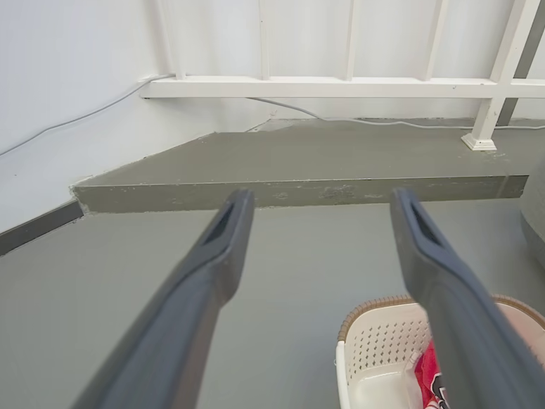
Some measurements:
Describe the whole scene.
Two dark grey gripper fingers reach forward over a smooth grey floor, with a pale plastic basket holding something red at the lower right. Behind them is a low raised grey ledge with a white metal railing standing on it. A white wall is on the left, and a thin pale cable runs along it and the ledge.
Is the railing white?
Yes, it is white.
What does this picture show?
It shows a gripper's view of a grey floor with a pale basket on it, in front of a raised ledge with a white railing.
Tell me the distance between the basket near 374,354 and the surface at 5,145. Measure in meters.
0.723
